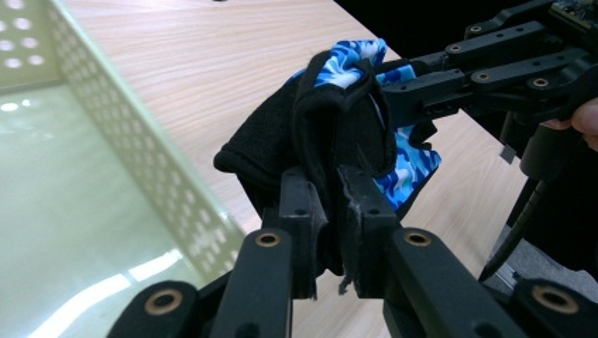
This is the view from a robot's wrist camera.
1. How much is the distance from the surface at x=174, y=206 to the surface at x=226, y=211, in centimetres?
Somewhere around 5.6cm.
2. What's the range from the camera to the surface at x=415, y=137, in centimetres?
Its depth is about 16.5cm.
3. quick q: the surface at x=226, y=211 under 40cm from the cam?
Yes
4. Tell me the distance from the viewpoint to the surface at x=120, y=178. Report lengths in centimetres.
Close to 24.0cm.
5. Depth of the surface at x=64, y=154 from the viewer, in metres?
I'd say 0.236m.
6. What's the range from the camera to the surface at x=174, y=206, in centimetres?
That's 20.1cm.
